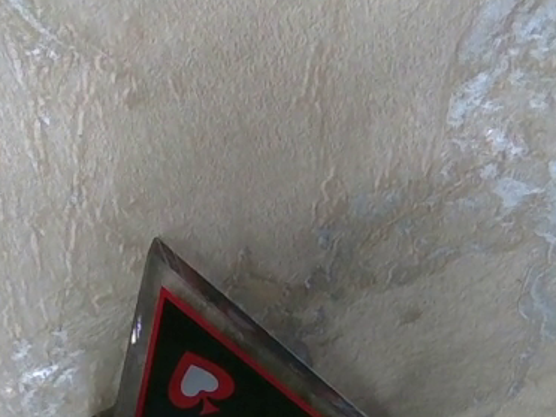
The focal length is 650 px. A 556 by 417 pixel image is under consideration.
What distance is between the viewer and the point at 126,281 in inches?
5.37

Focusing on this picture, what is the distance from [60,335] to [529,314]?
0.104 meters

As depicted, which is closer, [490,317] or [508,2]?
[508,2]

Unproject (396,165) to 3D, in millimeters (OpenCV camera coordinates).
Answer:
(24, -8, 132)

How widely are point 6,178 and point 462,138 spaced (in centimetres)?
9.1

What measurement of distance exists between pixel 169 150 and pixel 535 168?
74 millimetres

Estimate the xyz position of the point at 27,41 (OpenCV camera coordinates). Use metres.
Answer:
(-0.046, -0.030, 0.121)

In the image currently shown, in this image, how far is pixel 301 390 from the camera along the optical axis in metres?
0.141

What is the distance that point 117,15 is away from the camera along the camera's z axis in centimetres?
12.0

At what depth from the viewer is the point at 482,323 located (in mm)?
144

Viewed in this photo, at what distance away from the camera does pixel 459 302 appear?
0.142m

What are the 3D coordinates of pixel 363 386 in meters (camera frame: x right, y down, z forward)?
(0.020, 0.041, 0.148)

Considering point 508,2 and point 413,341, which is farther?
point 413,341

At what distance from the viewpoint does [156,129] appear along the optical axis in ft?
0.417

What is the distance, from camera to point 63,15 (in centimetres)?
12.0

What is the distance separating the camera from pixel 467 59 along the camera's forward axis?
0.415 feet

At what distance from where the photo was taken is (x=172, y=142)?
128 millimetres

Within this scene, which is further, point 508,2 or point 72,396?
point 72,396

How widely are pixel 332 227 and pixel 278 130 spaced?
23 millimetres

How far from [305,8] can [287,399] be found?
0.264 ft

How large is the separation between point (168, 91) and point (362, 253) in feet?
0.168
